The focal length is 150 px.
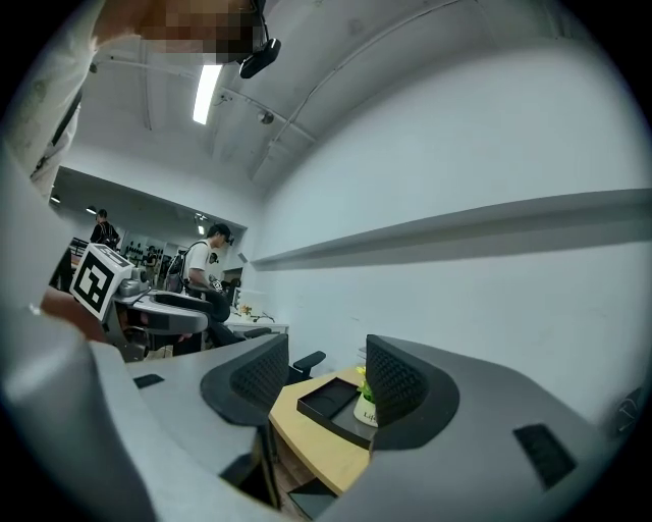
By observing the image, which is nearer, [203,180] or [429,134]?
[429,134]

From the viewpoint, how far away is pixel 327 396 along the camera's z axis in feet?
1.446

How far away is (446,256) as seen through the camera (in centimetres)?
63.7

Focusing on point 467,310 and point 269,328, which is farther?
point 269,328

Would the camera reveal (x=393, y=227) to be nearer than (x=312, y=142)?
Yes

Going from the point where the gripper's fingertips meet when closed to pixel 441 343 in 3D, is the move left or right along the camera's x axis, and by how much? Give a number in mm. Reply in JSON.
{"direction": "right", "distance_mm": 525}

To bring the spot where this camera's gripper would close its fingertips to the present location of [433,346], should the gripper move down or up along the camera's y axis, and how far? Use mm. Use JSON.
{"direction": "down", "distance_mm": 351}

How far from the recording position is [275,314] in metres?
1.789

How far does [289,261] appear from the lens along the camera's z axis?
71.72 inches

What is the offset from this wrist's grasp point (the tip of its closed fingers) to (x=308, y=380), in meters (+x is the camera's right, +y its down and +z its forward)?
(-0.076, 0.485, 0.467)

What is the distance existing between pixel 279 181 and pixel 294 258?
1.729 metres

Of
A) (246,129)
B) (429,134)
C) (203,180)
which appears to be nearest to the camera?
(429,134)

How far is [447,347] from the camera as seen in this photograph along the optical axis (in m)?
0.526

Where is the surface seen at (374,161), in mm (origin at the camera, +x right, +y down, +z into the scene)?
(323, -664, 931)

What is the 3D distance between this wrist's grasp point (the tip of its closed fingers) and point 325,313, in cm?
111.7

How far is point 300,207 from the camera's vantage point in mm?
1608

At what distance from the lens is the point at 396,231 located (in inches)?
30.92

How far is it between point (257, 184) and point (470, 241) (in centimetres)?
367.1

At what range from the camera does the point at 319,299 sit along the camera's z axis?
125.8 cm

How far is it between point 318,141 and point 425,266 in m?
2.071

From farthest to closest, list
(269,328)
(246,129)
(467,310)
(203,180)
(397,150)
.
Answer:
(203,180) → (246,129) → (269,328) → (397,150) → (467,310)

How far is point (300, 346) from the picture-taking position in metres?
1.293

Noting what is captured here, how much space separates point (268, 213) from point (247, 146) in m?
1.357

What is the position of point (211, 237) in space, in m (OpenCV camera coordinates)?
(-1.207, -0.225, 1.384)

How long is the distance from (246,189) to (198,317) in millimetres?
3520

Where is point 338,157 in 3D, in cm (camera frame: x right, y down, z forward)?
(10.9, -94.7, 129.4)

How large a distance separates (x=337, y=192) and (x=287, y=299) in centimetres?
120.0
